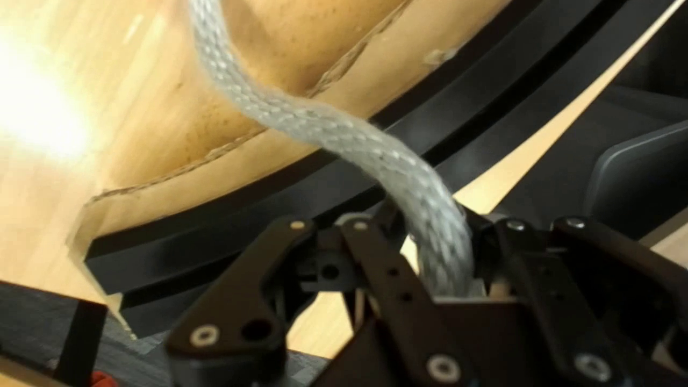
**Is the spot at pixel (59, 27) more remote from the camera than the spot at pixel (639, 203)? (yes/no)**
No

**Depth reading at the spot at pixel (554, 137) in centimetres?**
The spot at pixel (554, 137) sits about 32.9 cm away.

**camera to the spot at pixel (114, 277) distance pls
In centimetres, please.**
20.1 cm from the camera.

**which is nearer, the spot at pixel (590, 170) or the spot at pixel (137, 337)**
The spot at pixel (137, 337) is closer.

**What's the z-distance of the spot at pixel (626, 367) from the camera in centimetres?**
7.5 cm from the camera.

**What's the distance between the spot at pixel (590, 170) and the spot at pixel (554, 137) in centimetres?**
It's about 104.1 cm.

**Measure the spot at pixel (114, 277) to the spot at pixel (137, 337), straight line. In centimetres, please.**
About 4.7 cm, straight-line.

